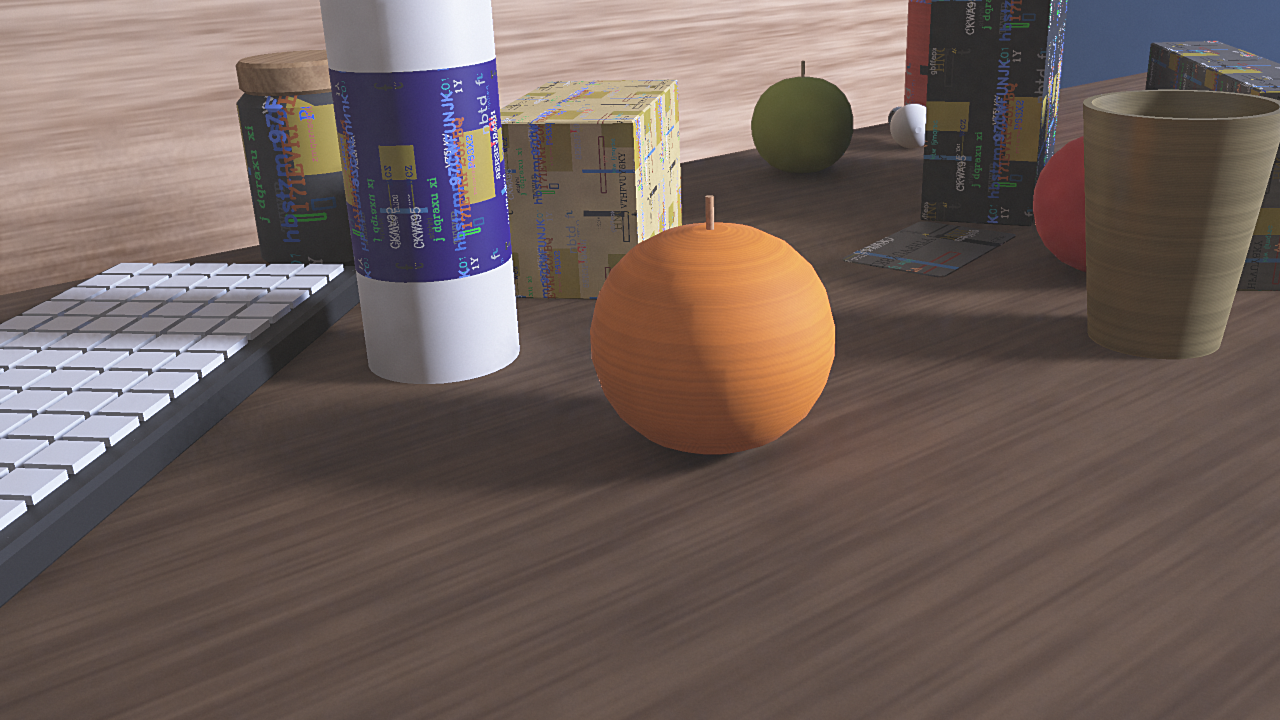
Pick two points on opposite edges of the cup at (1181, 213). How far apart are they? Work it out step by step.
Physical span: about 10.5 cm
Edges: (1181, 90), (1181, 358)
Span in the image = 358 - 90 = 268 px
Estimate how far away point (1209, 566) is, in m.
0.30
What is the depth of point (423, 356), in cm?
43.0
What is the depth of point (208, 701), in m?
0.26
